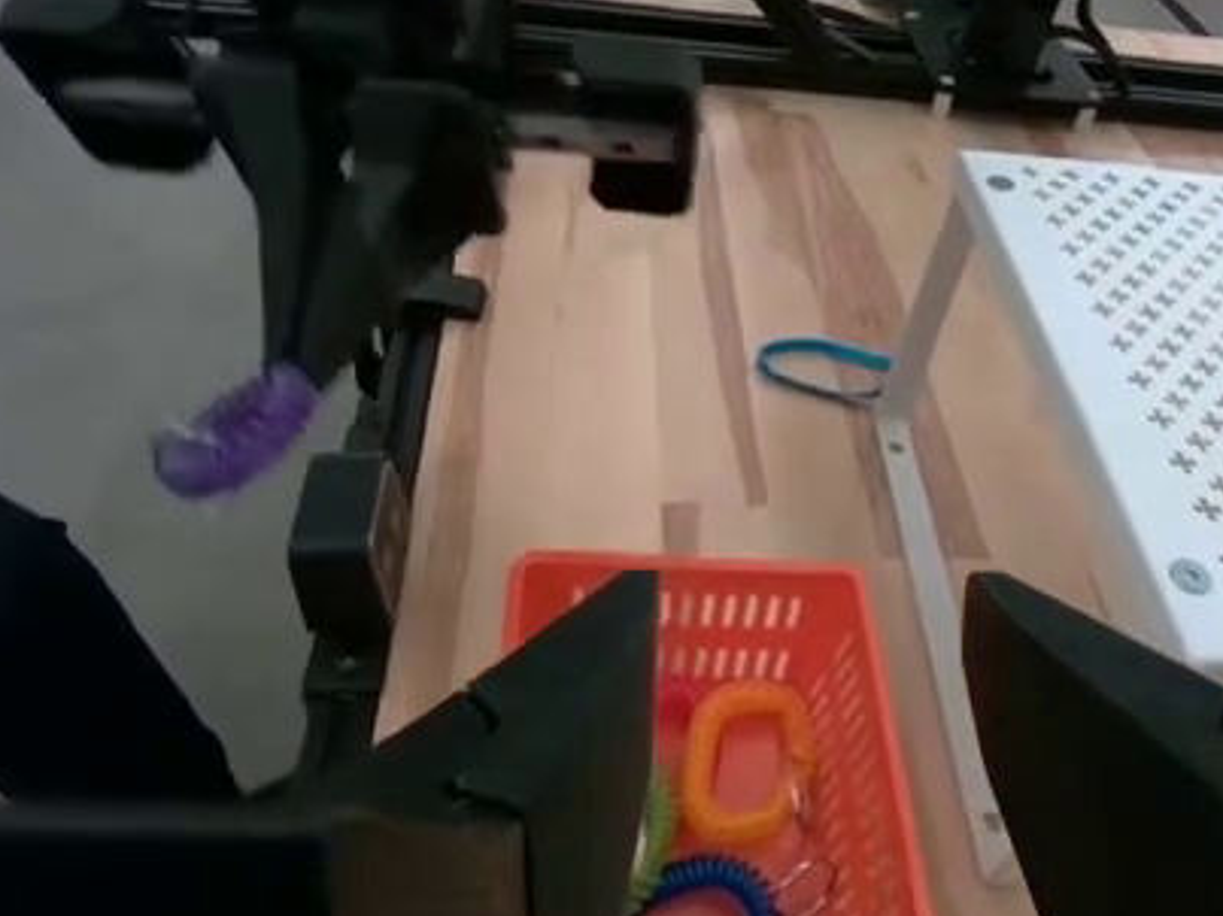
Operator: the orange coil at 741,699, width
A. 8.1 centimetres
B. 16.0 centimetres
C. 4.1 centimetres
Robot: C
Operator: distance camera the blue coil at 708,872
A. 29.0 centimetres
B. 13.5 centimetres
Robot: A
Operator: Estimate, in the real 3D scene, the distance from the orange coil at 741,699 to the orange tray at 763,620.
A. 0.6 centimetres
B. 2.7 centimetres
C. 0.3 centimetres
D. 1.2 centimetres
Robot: B
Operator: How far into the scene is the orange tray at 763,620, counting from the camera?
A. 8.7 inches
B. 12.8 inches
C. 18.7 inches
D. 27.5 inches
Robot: B
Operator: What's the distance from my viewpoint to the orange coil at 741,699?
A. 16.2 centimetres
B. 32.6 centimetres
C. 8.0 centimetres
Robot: B
